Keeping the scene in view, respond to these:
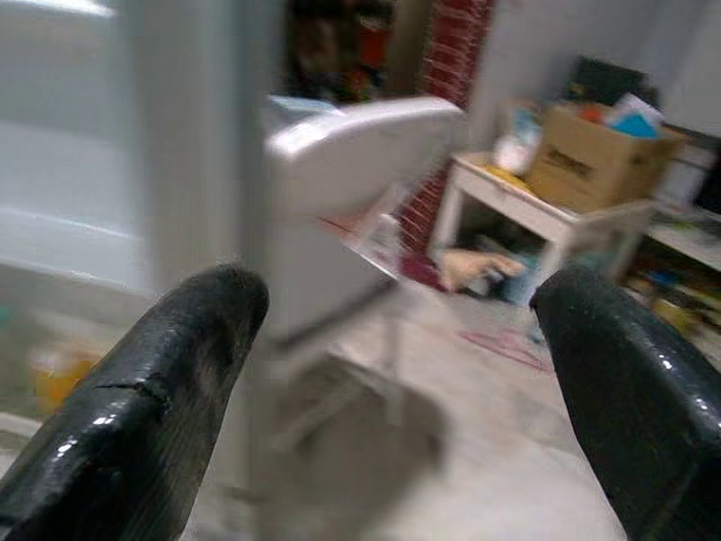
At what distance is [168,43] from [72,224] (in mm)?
249

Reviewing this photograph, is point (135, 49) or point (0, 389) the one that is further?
point (0, 389)

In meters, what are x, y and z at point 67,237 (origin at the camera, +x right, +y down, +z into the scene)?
(-0.274, -0.025, 0.424)

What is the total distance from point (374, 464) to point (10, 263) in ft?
2.484

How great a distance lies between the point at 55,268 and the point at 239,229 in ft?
0.578

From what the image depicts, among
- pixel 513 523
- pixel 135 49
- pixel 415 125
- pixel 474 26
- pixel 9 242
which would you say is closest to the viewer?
pixel 135 49

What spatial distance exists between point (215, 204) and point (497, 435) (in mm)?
920

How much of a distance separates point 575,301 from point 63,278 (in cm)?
42.4

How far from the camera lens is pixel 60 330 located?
1.773 feet

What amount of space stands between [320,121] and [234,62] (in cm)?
14.7

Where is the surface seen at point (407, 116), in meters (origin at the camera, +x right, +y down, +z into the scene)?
(0.053, -0.163, 0.502)

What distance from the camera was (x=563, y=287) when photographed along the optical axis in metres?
0.091

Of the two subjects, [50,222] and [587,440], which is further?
[50,222]

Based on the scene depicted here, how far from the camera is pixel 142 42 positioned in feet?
0.938

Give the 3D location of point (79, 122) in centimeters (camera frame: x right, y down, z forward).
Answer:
(-23.7, -12.0, 38.3)

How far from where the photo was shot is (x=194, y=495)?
0.073m

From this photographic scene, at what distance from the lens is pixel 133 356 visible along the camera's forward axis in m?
0.062

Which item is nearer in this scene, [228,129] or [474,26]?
[228,129]

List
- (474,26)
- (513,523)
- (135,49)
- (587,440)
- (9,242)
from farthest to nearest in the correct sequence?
1. (474,26)
2. (513,523)
3. (9,242)
4. (135,49)
5. (587,440)

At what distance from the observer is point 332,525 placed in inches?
32.72

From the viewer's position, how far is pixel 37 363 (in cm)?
54.4

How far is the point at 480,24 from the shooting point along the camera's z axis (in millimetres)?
1252

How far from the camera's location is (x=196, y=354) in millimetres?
68
